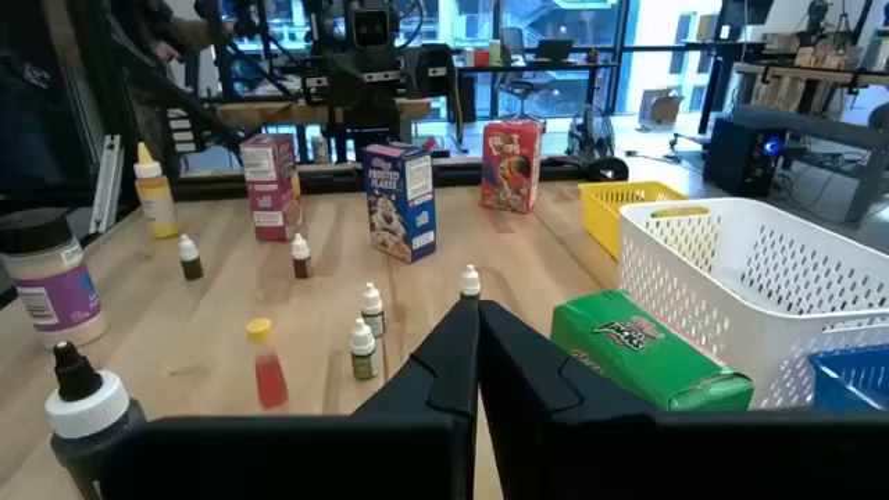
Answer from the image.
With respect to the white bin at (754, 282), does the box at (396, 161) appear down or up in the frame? Up
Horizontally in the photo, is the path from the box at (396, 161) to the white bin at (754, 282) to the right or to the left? Right
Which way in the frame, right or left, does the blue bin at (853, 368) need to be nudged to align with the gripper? Left
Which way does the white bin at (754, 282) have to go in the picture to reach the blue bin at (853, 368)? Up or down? Down
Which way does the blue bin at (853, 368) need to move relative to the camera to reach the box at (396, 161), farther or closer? Farther
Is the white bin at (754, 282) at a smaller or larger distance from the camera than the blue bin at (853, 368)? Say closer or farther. Farther
